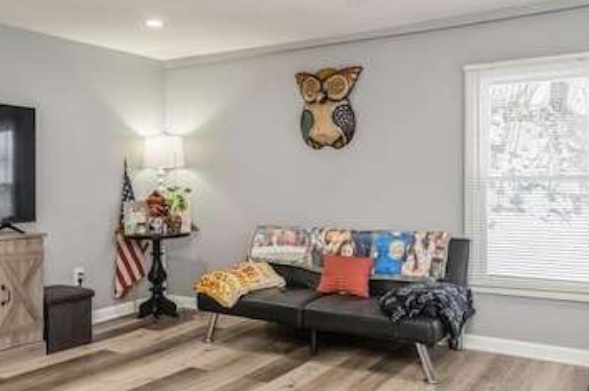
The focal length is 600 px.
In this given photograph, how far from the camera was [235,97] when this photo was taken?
222 inches

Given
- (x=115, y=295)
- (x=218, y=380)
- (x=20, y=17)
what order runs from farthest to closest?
(x=115, y=295), (x=20, y=17), (x=218, y=380)

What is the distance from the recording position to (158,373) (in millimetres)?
3869

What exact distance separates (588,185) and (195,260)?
3.60 meters

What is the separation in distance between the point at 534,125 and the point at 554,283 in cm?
111

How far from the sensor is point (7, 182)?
172 inches

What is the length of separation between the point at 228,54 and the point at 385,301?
294 centimetres

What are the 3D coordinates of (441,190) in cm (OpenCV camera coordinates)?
(113, -4, 456)

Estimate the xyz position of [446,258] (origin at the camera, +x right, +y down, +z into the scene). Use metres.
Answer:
(1.11, 0.46, 4.33)

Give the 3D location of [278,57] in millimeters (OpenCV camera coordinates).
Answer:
(-143, -1233, 5371)

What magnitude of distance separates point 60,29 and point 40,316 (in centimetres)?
225

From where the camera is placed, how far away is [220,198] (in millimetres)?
5763

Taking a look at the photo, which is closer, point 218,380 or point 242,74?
point 218,380

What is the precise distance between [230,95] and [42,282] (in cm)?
241

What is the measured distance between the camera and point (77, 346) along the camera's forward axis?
14.8 feet

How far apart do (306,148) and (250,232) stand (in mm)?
980

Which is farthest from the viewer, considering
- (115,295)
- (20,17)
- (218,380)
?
(115,295)

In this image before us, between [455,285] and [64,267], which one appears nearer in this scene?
[455,285]

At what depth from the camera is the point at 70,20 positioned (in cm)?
453

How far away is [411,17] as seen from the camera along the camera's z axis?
4.45m

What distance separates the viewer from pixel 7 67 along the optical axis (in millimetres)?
4660

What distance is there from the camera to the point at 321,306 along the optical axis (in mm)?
4108
